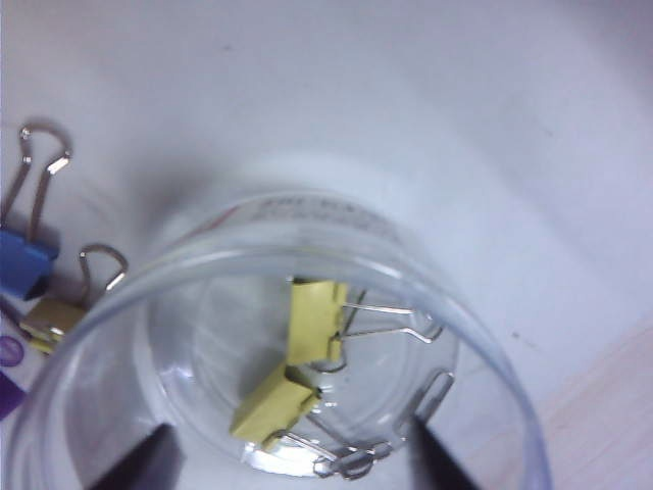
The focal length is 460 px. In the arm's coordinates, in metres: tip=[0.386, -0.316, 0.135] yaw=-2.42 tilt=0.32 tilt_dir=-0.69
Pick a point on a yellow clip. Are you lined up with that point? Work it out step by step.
Yellow clip: pixel (318, 300)
Spot straight below the gripper: (310, 348)
Offset right in the image ≈ 0.002 m
Offset up in the image ≈ 0.014 m
Image right, in the arm's axes = (cos(yaw), sin(yaw)) = (cos(-2.42), sin(-2.42)) = (-0.751, -0.661)
Image up, in the arm's axes = (-sin(yaw), cos(yaw)) = (0.661, -0.751)
Move = offset right × image right + offset up × image up = 0.002 × (-0.751, -0.661) + 0.014 × (0.661, -0.751) = (0.008, -0.012) m
Target = tip + move = (0.386, -0.316) + (0.008, -0.012) = (0.394, -0.328) m
Length of the move = √(0.008² + (-0.012)²) = 0.014 m
Lined up (within 0.02 m)? 0.014 < 0.02, so yes
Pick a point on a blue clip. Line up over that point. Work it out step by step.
Blue clip: pixel (26, 257)
Spot straight below the gripper: (310, 348)
Offset right in the image ≈ -0.081 m
Offset up in the image ≈ 0.025 m
Image right, in the arm's axes = (cos(yaw), sin(yaw)) = (cos(-2.42), sin(-2.42)) = (-0.751, -0.661)
Image up, in the arm's axes = (-sin(yaw), cos(yaw)) = (0.661, -0.751)
Move = offset right × image right + offset up × image up = -0.081 × (-0.751, -0.661) + 0.025 × (0.661, -0.751) = (0.077, 0.035) m
Target = tip + move = (0.386, -0.316) + (0.077, 0.035) = (0.463, -0.281) m
Length of the move = √(0.077² + 0.035²) = 0.085 m
Already lined up (within 0.02 m)? 0.085 ≥ 0.02, so no
